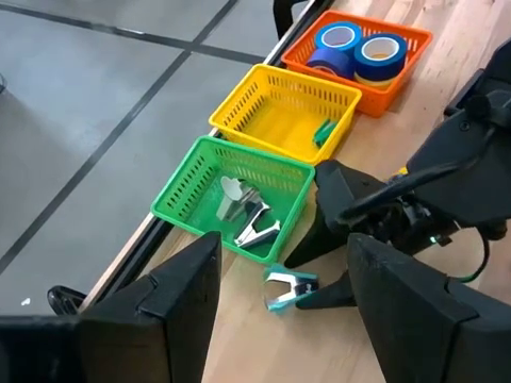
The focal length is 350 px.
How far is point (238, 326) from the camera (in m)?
0.348
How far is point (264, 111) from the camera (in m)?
0.485
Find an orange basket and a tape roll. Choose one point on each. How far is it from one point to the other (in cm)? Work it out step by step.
Orange basket: at (376, 97), depth ≈ 40.4 cm
Tape roll: at (381, 49), depth ≈ 42.6 cm
Difference in the image plane ≈ 6.8 cm
Depth difference = 42.6 - 40.4 = 2.2 cm
Total distance = √(difference in the image plane² + depth difference²) = √(6.8² + 2.2²) = 7.1 cm
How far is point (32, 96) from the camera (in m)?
2.304
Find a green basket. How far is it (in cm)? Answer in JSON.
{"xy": [217, 159], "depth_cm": 43.4}
